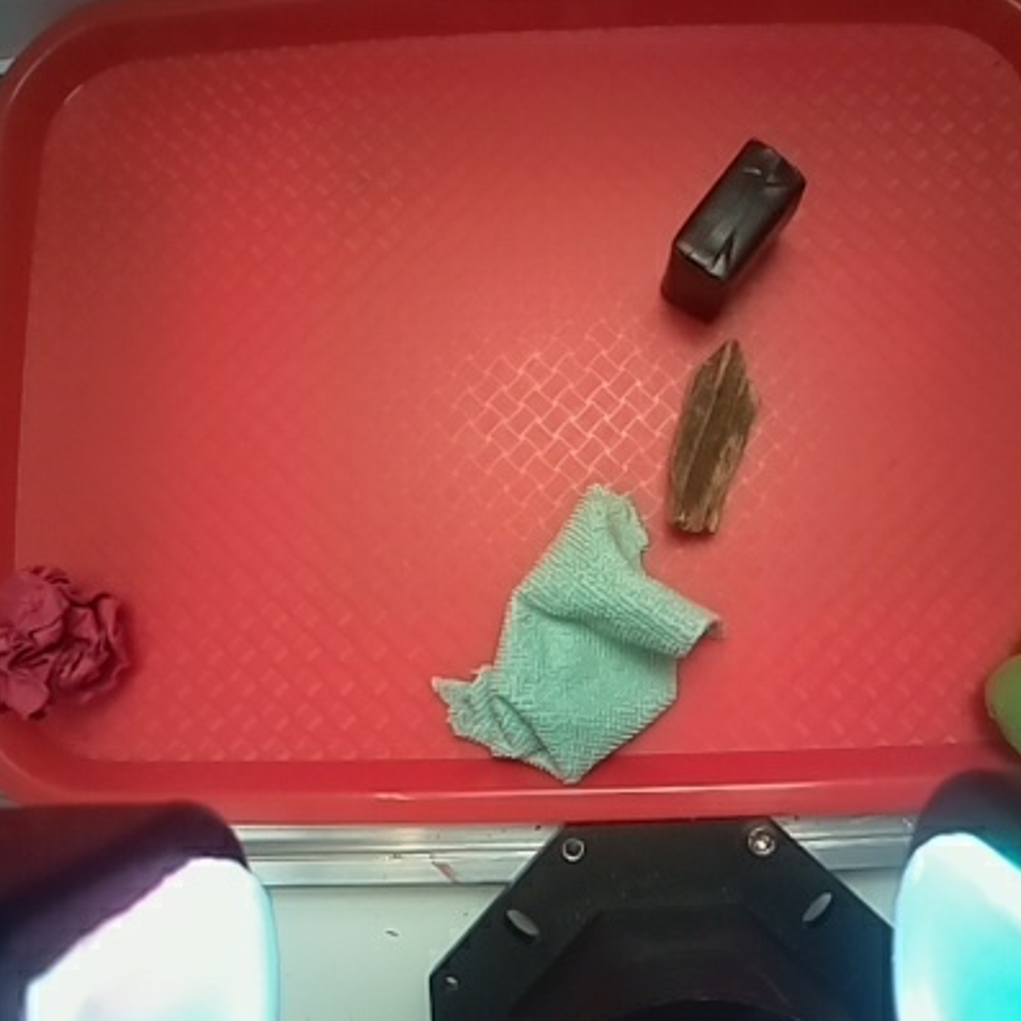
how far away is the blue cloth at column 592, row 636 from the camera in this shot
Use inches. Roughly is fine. 11 in.
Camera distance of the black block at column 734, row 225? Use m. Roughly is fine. 0.26 m.
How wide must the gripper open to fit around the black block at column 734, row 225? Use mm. 26 mm.
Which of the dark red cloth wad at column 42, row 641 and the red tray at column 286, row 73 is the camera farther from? The red tray.
